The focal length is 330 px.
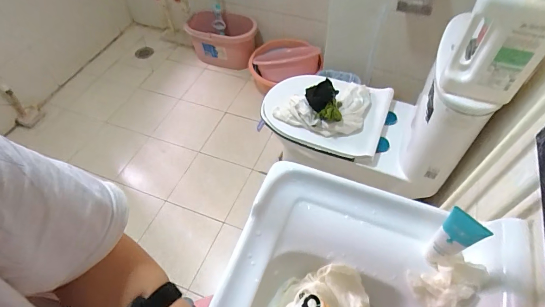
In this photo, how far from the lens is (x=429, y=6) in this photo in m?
1.258

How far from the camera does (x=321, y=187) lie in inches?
27.42

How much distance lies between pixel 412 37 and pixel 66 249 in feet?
5.253

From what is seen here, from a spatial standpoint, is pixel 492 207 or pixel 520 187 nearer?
pixel 520 187

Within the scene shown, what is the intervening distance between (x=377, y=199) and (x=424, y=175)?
1.435ft

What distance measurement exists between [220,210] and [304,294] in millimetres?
956

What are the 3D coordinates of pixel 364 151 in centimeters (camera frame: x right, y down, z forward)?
(32.4, -0.6, 116.4)

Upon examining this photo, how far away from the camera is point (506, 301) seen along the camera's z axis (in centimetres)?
50.3

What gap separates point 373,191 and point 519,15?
0.420 metres

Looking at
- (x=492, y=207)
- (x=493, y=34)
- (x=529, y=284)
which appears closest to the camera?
(x=529, y=284)

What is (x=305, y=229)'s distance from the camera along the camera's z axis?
2.162ft

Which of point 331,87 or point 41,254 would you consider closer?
point 41,254

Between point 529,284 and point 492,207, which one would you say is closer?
point 529,284

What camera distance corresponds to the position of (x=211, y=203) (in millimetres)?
1524

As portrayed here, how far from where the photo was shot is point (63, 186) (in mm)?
263

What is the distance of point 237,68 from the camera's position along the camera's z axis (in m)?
2.146

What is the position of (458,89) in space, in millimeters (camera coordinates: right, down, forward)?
(437, -150, 774)

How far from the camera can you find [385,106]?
4.166 ft

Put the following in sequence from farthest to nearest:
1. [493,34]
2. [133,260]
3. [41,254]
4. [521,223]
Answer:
1. [493,34]
2. [521,223]
3. [133,260]
4. [41,254]

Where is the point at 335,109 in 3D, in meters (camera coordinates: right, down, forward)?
(0.218, -0.152, 1.139)

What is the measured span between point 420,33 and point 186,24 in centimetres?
138.8

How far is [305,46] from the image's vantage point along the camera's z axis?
192.0 cm

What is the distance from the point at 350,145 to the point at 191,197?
79.5 cm
